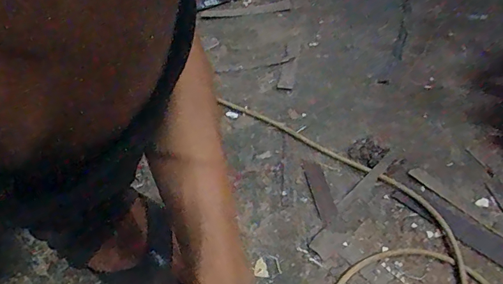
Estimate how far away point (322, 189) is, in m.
0.491
